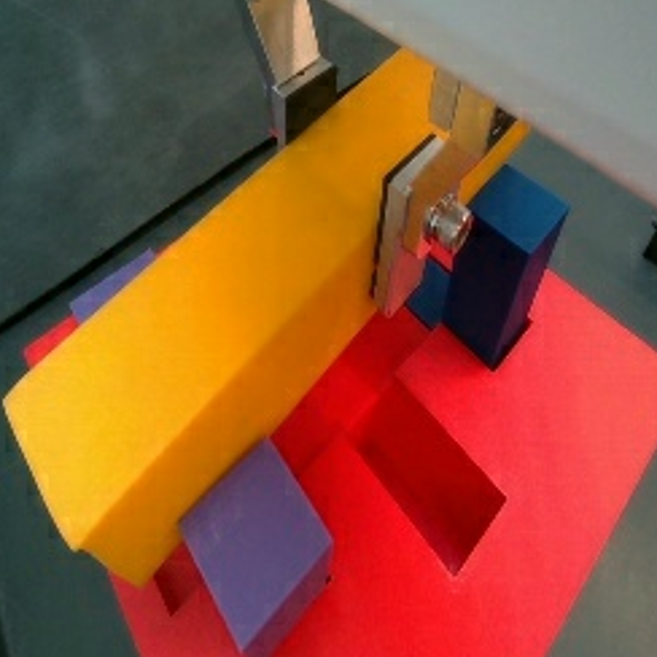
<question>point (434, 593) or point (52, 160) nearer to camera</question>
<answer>point (434, 593)</answer>
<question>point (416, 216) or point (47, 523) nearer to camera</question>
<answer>point (416, 216)</answer>
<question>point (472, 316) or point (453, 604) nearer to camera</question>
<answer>point (453, 604)</answer>
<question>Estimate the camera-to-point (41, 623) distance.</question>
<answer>about 20.1 cm</answer>
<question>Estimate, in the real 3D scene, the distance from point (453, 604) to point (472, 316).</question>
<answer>about 9.2 cm</answer>
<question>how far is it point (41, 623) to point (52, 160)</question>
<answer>about 23.0 cm</answer>
